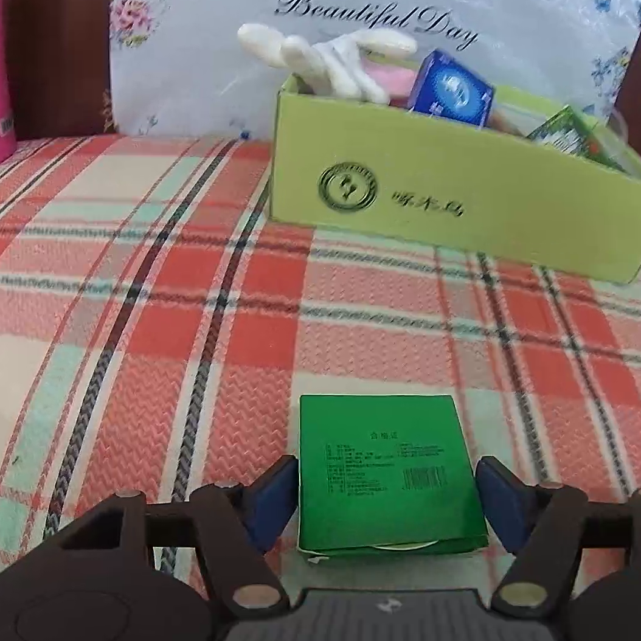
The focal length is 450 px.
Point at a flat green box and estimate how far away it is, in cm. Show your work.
Location: (383, 472)
Edges: (299, 476), (472, 476)
Span in the image = 472 − 299 = 173 px
Actual span ≈ 5.6 cm
Distance from the camera = focal length × actual span / span in the image = 450 × 5.6 / 173 = 14.6 cm
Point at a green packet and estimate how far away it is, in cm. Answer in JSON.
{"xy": [565, 131], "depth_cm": 26.8}
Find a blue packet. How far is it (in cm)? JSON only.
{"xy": [452, 88], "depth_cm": 27.0}
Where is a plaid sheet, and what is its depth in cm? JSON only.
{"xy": [151, 307], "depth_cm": 21.1}
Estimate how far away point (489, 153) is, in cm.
24.2
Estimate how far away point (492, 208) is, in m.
0.274
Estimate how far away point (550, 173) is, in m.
0.252
